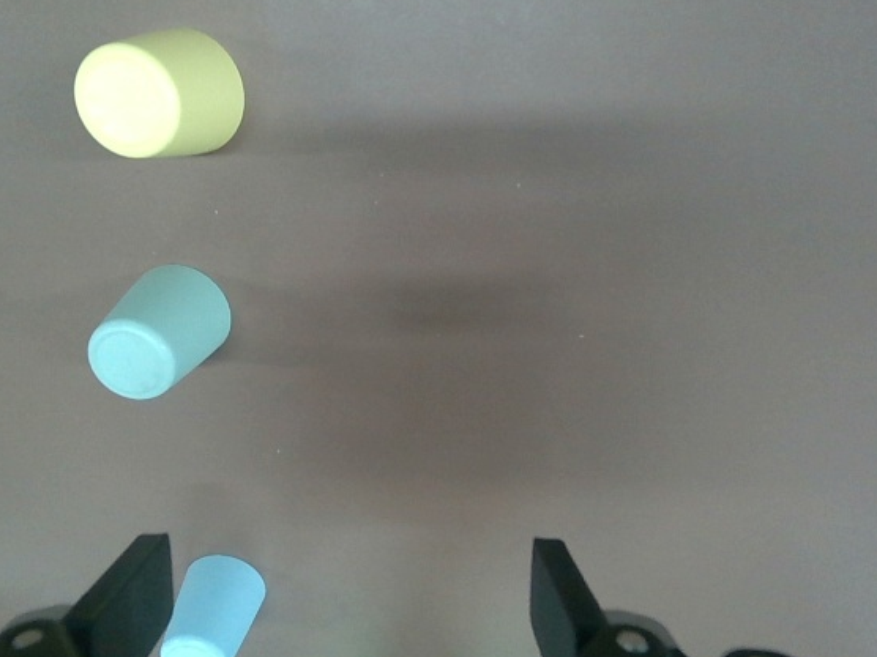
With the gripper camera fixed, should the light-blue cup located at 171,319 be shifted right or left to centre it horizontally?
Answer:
right
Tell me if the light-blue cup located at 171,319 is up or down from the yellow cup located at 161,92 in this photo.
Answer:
down
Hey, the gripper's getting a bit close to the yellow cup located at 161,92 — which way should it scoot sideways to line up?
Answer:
left
